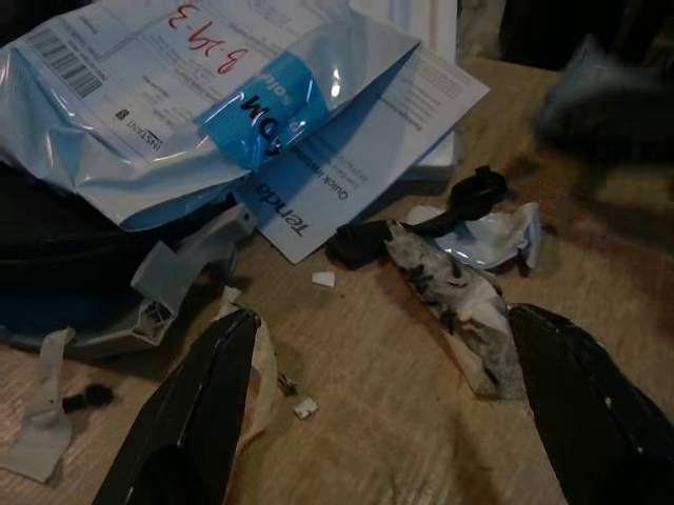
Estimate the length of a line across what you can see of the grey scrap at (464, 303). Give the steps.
True size ≈ 2.5 cm
Opposite edges: (441, 322), (493, 281)
Apparent size = √((493 − 441)² + (322 − 281)²) = 66 px
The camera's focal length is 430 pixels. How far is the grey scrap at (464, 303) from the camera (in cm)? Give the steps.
Distance from the camera = focal length × true size ÷ apparent size = 430 × 2.5 ÷ 66 = 16.3 cm
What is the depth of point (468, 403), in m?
0.15
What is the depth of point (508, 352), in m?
0.16
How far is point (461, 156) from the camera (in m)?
0.26
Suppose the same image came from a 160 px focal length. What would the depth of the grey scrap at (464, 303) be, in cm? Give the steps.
Distance from the camera = focal length × true size ÷ apparent size = 160 × 2.5 ÷ 66 = 6.1 cm
